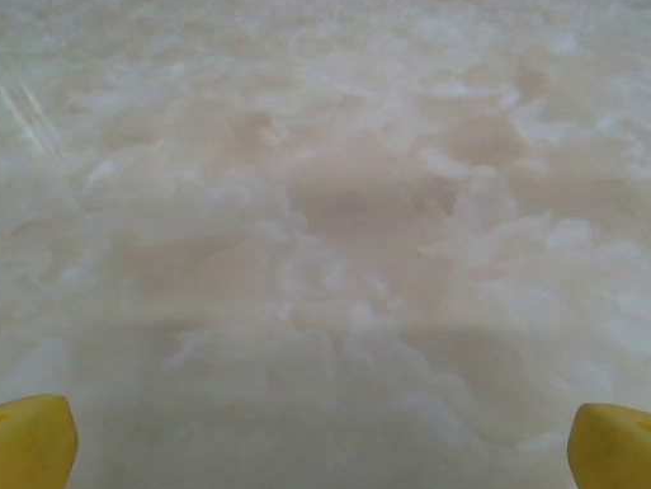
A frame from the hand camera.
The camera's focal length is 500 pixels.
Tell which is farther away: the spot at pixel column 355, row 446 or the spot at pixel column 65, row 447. spot at pixel column 355, row 446
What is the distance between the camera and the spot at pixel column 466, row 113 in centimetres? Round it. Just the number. 25
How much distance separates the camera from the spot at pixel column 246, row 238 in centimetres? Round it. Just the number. 20
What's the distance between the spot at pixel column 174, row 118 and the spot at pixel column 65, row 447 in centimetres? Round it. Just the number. 19
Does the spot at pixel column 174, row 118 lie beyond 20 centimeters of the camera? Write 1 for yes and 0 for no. 1
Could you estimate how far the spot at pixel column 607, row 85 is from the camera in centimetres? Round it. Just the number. 26
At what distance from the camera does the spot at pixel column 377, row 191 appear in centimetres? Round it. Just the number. 22
